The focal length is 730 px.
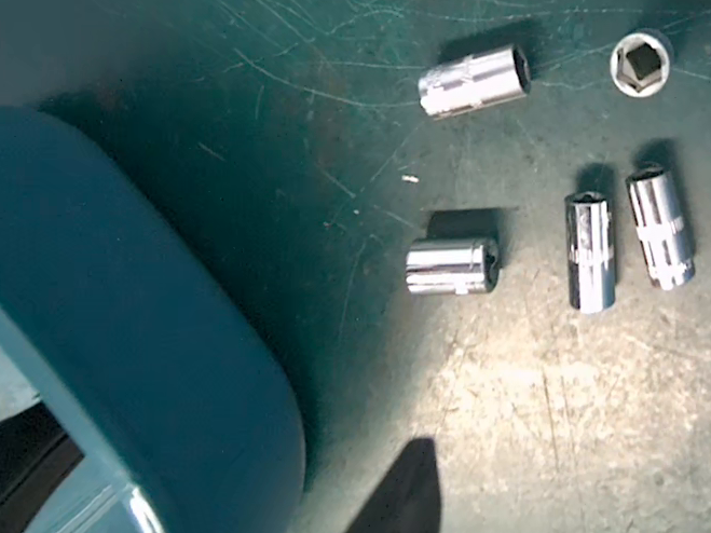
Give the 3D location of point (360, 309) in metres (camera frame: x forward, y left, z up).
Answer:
(0.219, -0.003, -0.010)

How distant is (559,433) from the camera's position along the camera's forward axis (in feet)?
0.67

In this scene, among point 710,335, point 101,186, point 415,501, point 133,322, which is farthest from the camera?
point 101,186

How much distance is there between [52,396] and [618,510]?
136 millimetres

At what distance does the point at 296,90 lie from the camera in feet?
0.69

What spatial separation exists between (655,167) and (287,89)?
10.3 cm

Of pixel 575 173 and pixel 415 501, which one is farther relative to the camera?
pixel 575 173

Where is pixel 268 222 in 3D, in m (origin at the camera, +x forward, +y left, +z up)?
(0.224, 0.022, 0.013)

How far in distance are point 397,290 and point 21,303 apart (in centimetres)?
8.4

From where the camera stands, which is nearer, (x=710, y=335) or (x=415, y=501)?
(x=415, y=501)

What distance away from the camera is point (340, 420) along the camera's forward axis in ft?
0.76

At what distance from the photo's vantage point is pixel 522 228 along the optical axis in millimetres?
192

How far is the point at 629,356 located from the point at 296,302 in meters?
0.10

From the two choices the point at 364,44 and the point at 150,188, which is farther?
the point at 150,188

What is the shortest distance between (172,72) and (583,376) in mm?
139

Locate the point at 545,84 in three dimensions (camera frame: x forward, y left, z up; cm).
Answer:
(17.8, -4.7, 4.2)

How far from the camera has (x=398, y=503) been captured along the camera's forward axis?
3.89 inches

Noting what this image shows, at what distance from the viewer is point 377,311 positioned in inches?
8.56

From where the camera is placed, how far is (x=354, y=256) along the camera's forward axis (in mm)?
216

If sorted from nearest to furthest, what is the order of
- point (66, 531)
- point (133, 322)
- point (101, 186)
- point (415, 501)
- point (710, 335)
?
1. point (415, 501)
2. point (710, 335)
3. point (133, 322)
4. point (101, 186)
5. point (66, 531)

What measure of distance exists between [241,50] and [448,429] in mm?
114

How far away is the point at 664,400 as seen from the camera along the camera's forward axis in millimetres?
188

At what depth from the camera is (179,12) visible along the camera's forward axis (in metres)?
0.22
